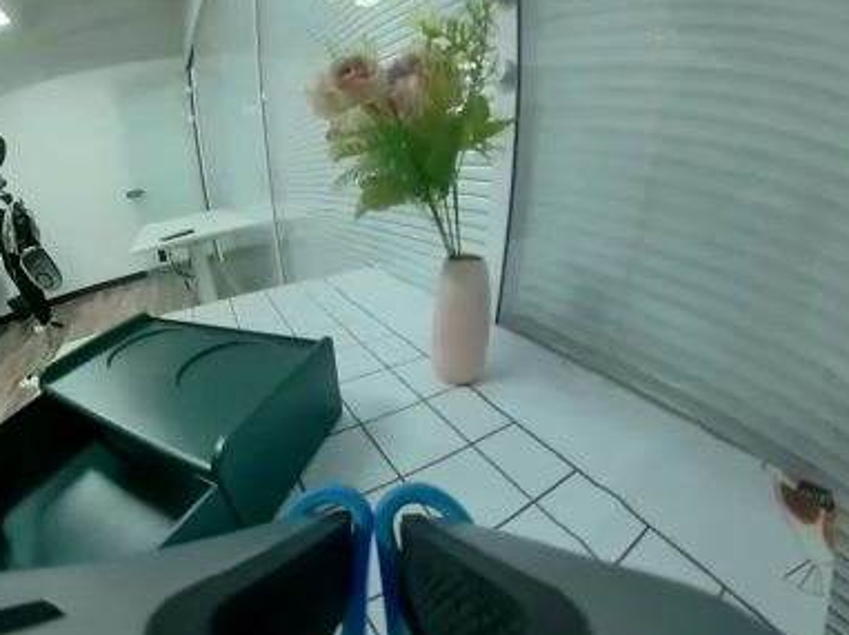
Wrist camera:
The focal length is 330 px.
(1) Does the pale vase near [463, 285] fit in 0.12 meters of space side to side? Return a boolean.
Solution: true
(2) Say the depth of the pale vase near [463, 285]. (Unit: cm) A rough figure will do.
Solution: 29
